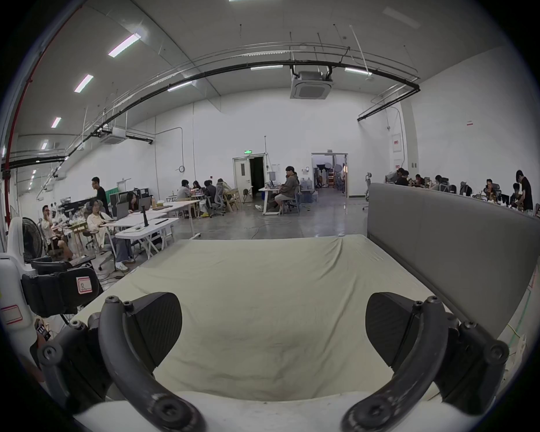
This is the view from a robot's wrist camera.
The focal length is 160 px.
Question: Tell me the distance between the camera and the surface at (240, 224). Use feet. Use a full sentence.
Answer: Measured from the camera, the surface at (240, 224) is 13.2 ft away.

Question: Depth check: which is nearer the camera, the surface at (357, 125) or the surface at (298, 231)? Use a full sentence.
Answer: When the surface at (357, 125) and the surface at (298, 231) are compared by distance to the camera, the closer is the surface at (298, 231).

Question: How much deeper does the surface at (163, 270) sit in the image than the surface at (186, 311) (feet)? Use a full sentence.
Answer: The depth of the surface at (163, 270) exceeds that of the surface at (186, 311) by 1.2 ft.

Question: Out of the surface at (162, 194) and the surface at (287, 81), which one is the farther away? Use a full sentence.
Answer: Of the surface at (162, 194) and the surface at (287, 81), the more distant from the viewpoint is the surface at (162, 194).

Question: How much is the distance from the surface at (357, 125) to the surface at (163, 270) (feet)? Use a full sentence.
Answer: Between the surface at (357, 125) and the surface at (163, 270), the distance is 27.5 ft.

